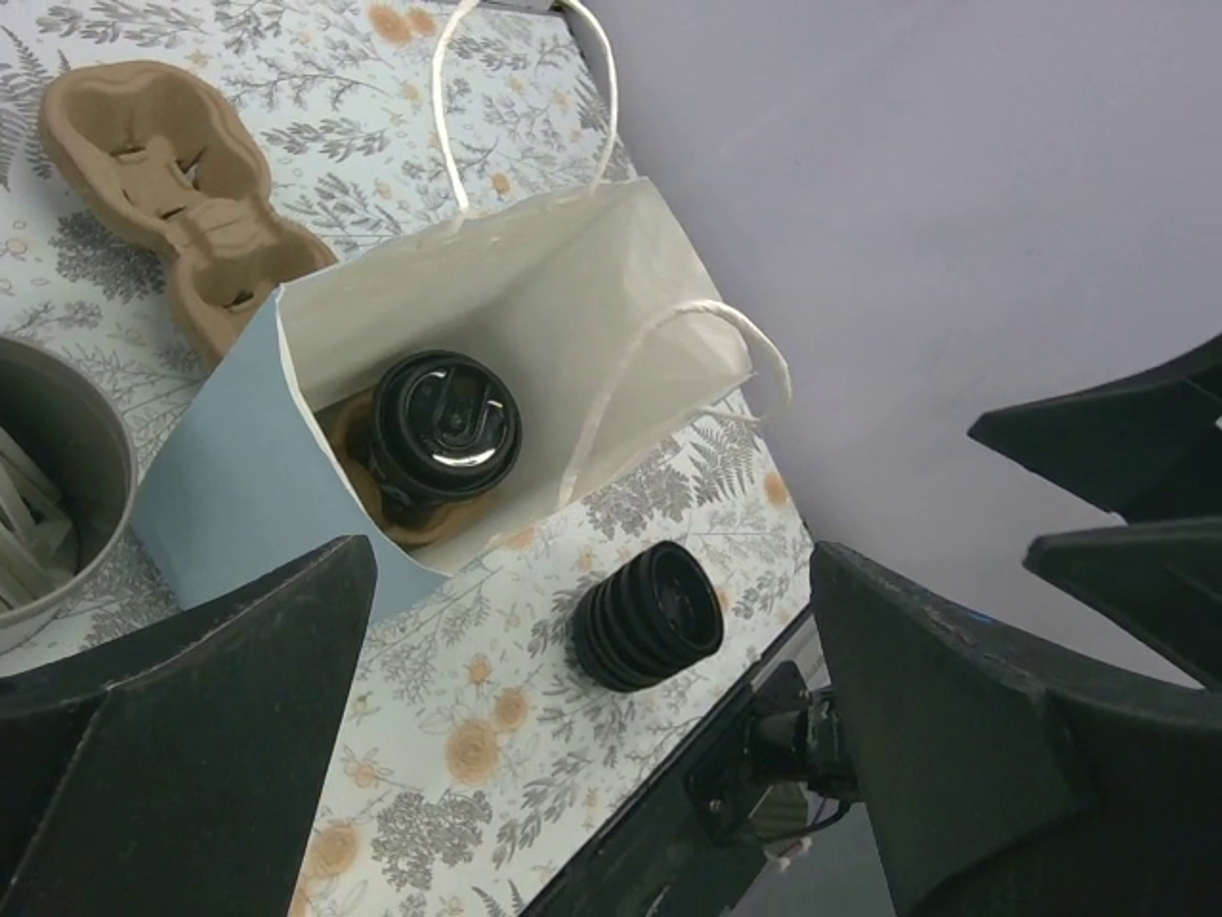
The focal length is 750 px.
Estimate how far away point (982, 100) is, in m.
0.65
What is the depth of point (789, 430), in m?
0.87
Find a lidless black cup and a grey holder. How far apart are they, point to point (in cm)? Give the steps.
Lidless black cup: pixel (646, 621), depth ≈ 52.2 cm
Grey holder: pixel (62, 419), depth ≈ 31.6 cm
Offset in the image plane ≈ 29.3 cm
Depth offset = 52.2 - 31.6 = 20.6 cm
Distance = sqrt(offset in the image plane^2 + depth offset^2) = sqrt(29.3^2 + 20.6^2) = 35.8 cm
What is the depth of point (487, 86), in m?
0.72
